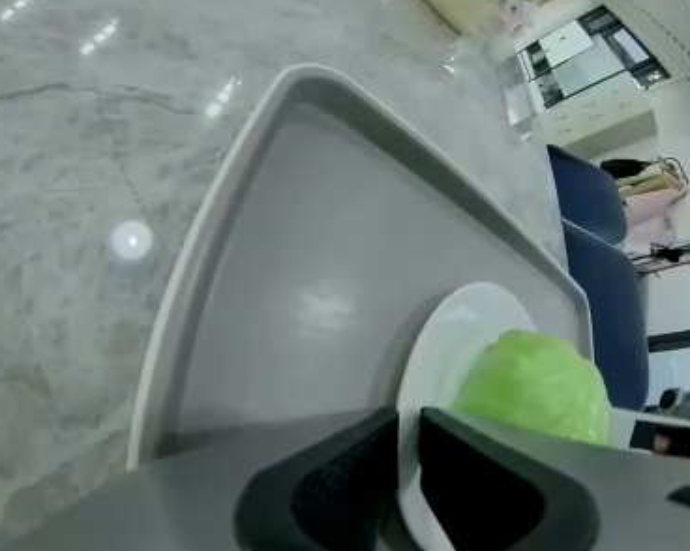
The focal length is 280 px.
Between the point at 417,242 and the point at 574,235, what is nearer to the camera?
the point at 417,242

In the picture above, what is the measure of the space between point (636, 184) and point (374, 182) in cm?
341.8

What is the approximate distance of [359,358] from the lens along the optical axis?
0.114m

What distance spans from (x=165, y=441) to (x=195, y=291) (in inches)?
1.81

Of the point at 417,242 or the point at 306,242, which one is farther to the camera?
the point at 417,242

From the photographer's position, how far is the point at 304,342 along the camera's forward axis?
0.104 meters

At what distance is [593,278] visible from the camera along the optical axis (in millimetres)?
347

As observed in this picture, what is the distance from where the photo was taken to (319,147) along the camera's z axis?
0.122m

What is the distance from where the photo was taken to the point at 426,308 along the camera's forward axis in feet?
0.457

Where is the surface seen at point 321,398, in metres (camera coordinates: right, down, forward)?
(-0.010, 0.045, 0.102)

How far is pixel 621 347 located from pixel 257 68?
526 mm

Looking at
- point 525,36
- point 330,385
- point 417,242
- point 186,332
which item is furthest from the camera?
point 525,36

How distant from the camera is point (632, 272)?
0.320 meters

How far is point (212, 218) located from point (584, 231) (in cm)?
55.2

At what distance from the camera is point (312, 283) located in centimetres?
11.0

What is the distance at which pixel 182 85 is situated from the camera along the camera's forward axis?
0.356ft

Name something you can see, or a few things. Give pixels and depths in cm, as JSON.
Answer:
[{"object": "plate", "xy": [447, 355], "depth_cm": 12.1}, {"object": "vegetable", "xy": [531, 385], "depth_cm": 10.2}]

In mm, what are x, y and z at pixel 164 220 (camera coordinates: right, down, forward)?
(-66, -20, 98)
